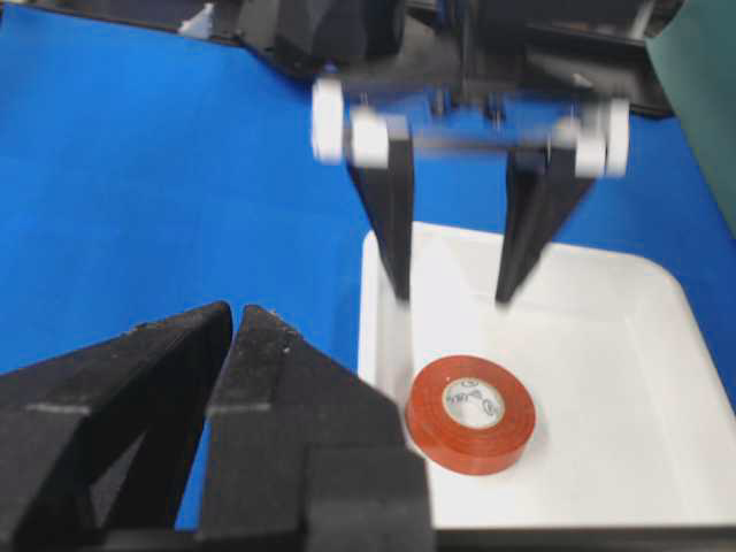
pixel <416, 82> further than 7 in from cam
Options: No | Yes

Yes

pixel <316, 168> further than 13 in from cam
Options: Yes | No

Yes

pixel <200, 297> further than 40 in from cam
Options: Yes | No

No

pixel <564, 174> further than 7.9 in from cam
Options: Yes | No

Yes

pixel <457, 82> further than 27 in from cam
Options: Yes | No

No

